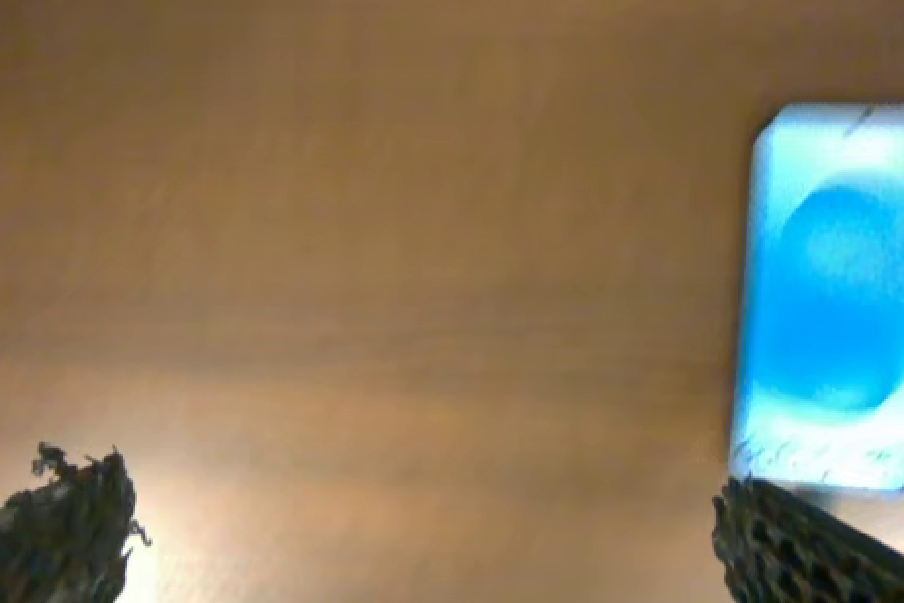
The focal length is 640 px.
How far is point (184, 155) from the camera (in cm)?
32.4
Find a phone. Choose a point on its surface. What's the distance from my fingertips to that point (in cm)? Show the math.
Where the fingertips would meet: pixel (430, 508), depth ≈ 9.5 cm
Phone: pixel (856, 163), depth ≈ 27.2 cm
Forward = object depth - fingertip depth = 27.2 - 9.5 = 17.7 cm
Right of the fingertips ≈ 18.2 cm
Down from the fingertips ≈ -8.5 cm
Total distance = sqrt(forward^2 + right^2 + down^2) = sqrt(17.7^2 + 18.2^2 + (-8.5)^2) = 26.8 cm
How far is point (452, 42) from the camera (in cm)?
30.2
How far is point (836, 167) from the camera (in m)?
0.274
